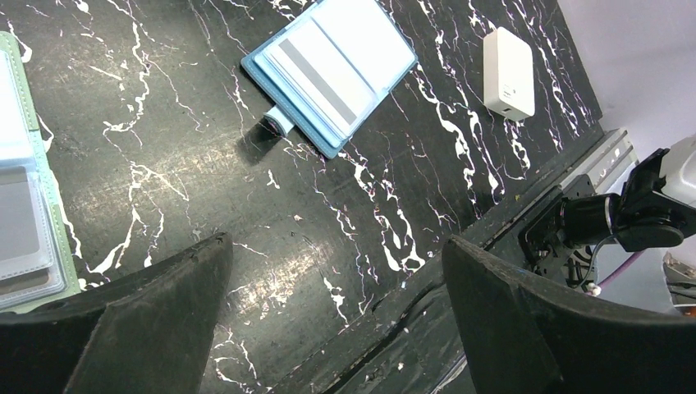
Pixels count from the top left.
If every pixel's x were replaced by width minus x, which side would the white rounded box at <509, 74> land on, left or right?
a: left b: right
a
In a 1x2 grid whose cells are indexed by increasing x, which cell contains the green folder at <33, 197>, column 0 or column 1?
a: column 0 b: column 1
a
